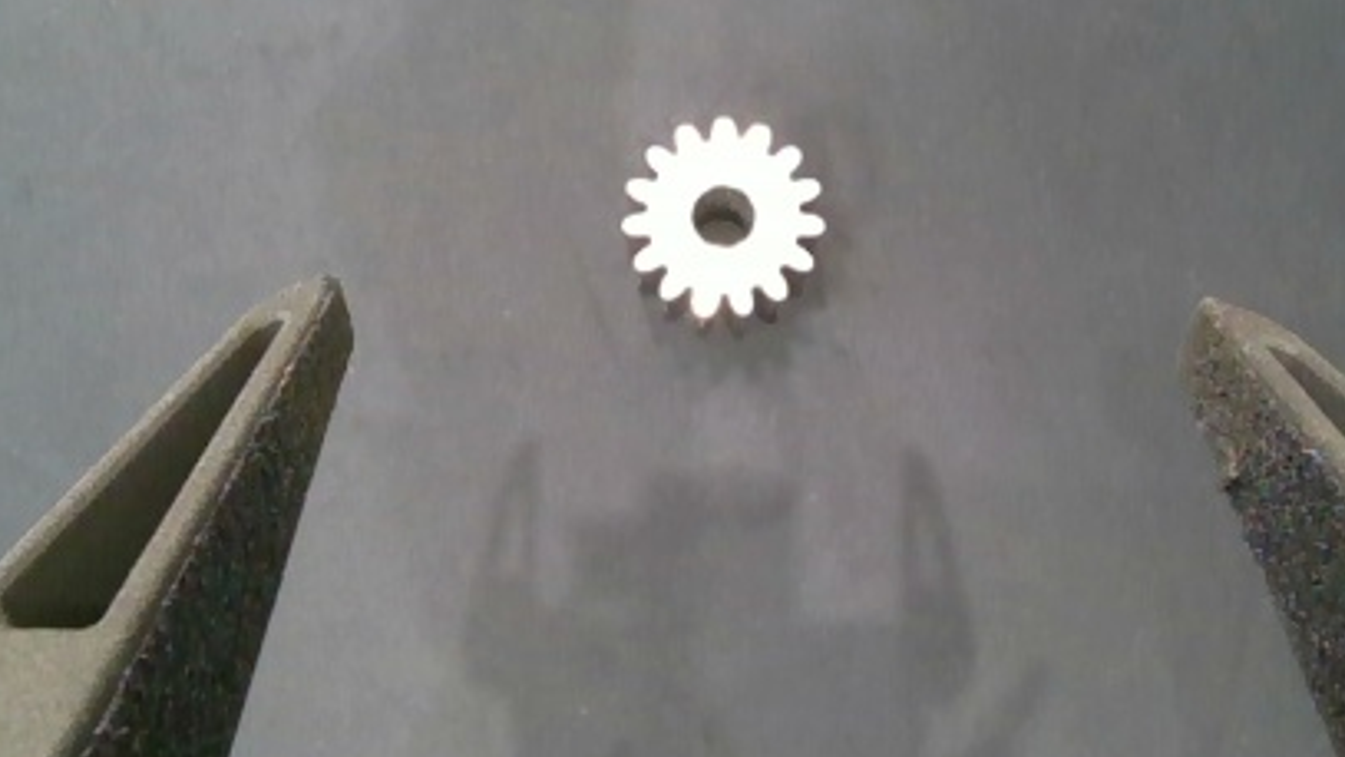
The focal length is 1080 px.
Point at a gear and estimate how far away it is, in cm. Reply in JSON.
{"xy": [725, 223], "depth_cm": 29.0}
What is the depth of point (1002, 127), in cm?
30.2
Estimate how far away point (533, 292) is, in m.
0.297
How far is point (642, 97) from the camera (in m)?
0.302
